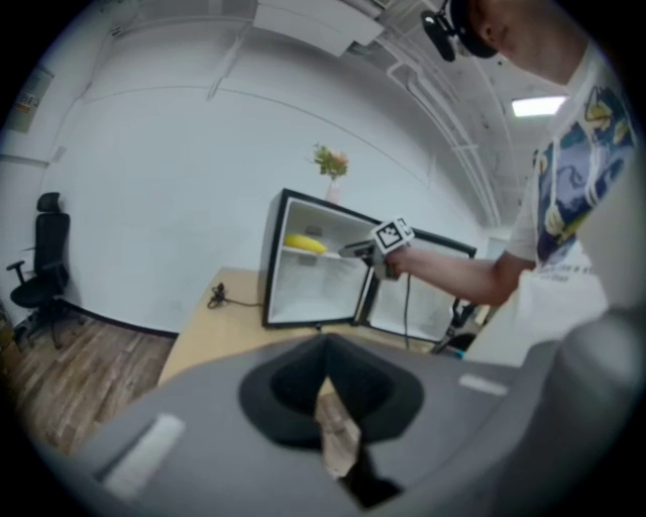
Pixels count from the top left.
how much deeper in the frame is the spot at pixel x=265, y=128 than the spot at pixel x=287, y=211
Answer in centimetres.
47.9
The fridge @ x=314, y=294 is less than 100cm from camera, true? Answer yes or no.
yes
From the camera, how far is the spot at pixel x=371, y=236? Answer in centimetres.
61.4
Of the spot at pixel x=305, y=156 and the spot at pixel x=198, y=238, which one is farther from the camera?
spot at pixel x=305, y=156
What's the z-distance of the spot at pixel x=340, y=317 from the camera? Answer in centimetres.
62.8
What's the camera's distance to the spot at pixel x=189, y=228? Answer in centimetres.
86.0
